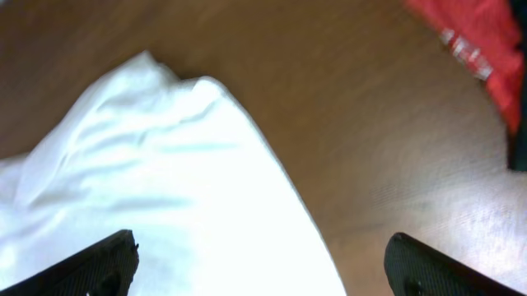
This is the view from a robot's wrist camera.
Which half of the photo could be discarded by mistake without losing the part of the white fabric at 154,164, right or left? right
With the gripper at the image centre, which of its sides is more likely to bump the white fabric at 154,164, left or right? left
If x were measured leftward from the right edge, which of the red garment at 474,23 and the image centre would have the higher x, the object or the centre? the centre
